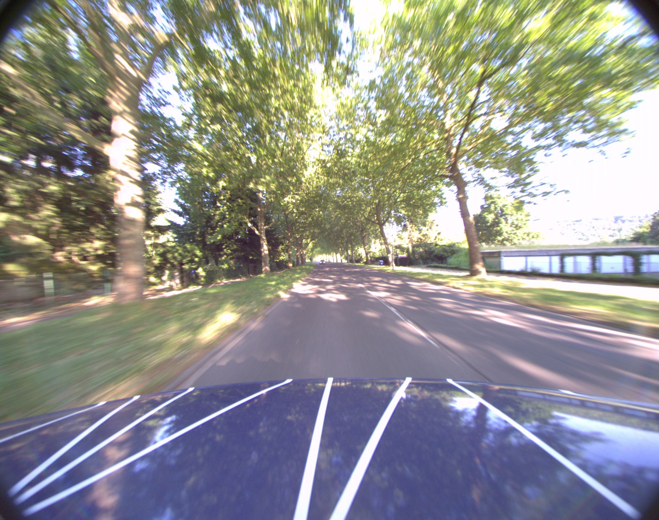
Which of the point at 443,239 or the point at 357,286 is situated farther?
the point at 443,239

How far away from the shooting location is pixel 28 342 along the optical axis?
449cm

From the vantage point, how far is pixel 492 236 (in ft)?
164

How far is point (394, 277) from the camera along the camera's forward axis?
17.6 metres

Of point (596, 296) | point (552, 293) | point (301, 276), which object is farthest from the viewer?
point (301, 276)

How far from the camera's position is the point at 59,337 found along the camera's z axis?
4.63 meters

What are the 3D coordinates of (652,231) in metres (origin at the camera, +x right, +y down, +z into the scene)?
(80.52, -7.66, 57.96)

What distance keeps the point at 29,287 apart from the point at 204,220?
612 inches

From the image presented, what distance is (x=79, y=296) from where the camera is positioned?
12.2 meters

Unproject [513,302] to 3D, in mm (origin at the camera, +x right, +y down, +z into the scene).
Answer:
(5682, 1244, 7209)

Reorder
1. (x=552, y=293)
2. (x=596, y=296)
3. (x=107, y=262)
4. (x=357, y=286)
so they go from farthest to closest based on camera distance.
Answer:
(x=107, y=262), (x=357, y=286), (x=552, y=293), (x=596, y=296)

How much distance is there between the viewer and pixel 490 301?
807cm

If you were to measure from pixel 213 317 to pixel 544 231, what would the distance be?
57286 millimetres

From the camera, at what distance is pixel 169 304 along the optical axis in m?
7.70

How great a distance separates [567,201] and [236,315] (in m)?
12.2

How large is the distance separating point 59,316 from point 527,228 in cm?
6171

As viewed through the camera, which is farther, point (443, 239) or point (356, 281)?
point (443, 239)

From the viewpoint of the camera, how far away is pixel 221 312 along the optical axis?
675cm

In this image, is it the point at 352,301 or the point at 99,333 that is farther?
the point at 352,301

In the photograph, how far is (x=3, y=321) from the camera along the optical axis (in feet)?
26.8

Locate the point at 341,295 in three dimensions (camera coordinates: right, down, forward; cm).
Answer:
(46, 145, 1026)

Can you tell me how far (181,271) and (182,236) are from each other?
11.5m

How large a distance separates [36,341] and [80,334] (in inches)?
22.1
